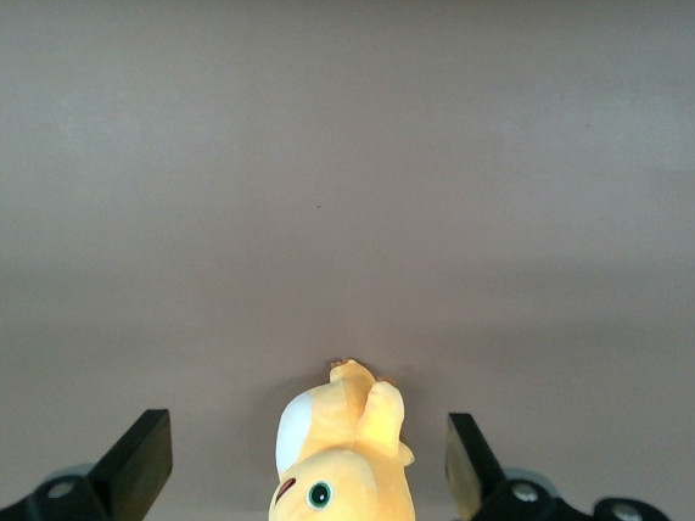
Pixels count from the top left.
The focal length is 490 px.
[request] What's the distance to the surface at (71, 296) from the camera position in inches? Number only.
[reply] 21.7
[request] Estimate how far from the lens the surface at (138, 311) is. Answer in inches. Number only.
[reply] 21.7
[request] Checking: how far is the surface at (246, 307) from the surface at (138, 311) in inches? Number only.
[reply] 4.9
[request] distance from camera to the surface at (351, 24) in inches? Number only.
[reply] 19.7
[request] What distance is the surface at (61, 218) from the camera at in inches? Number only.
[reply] 21.2
